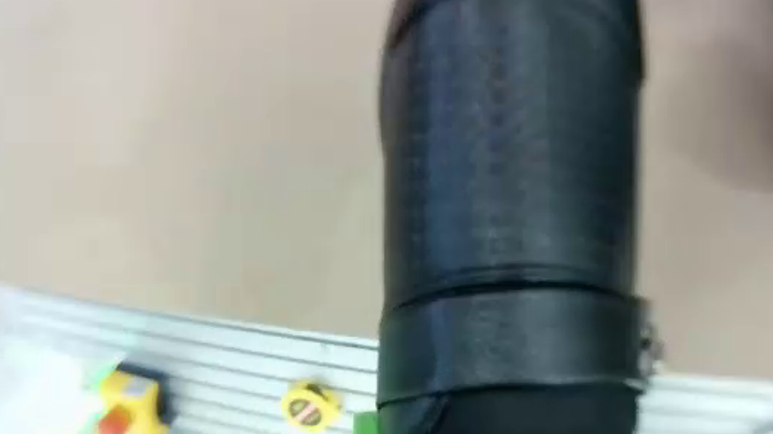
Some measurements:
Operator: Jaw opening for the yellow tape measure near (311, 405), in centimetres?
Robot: 5.8 cm.
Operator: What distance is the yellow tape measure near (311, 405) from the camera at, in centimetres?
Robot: 56.8 cm.
